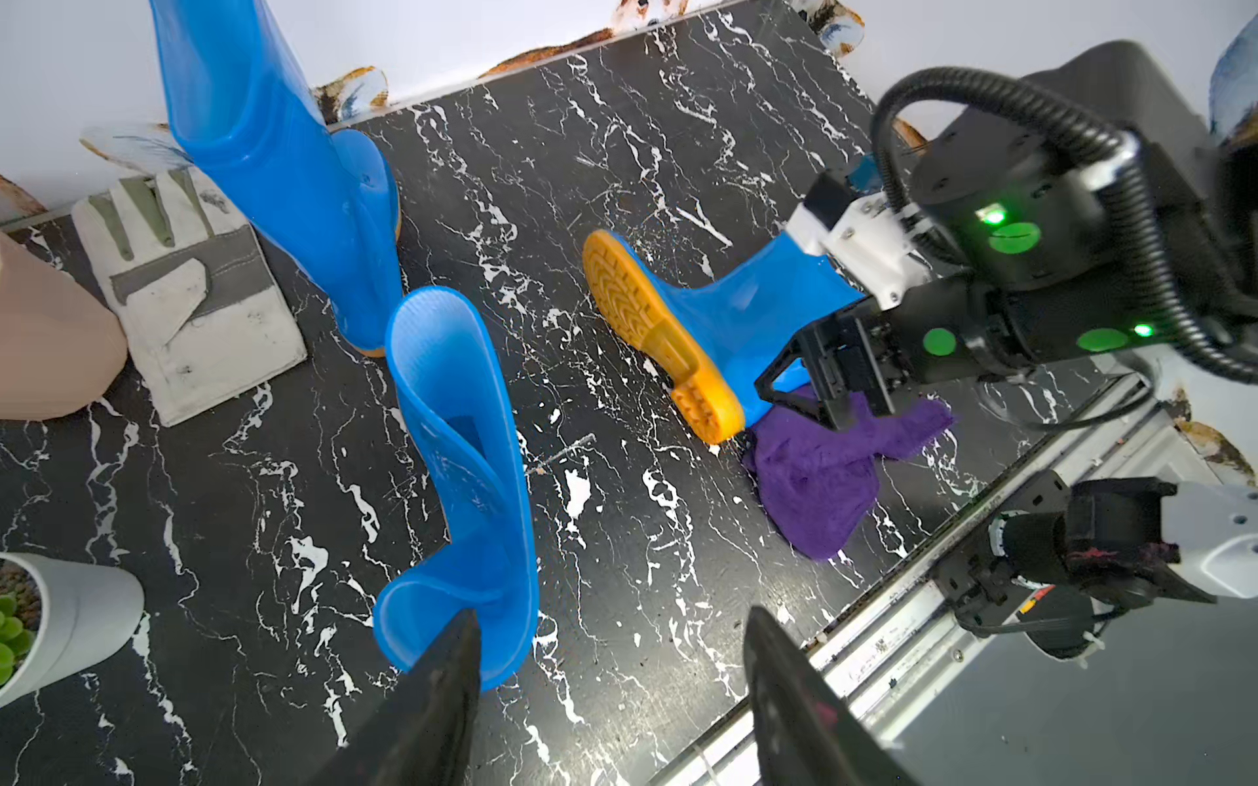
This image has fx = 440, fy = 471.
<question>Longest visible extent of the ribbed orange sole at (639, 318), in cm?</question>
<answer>23.0</answer>
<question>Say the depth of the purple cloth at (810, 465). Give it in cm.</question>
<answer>43.1</answer>
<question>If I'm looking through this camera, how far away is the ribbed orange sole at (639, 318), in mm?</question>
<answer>421</answer>
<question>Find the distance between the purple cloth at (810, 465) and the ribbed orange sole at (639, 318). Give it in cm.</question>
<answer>21.5</answer>
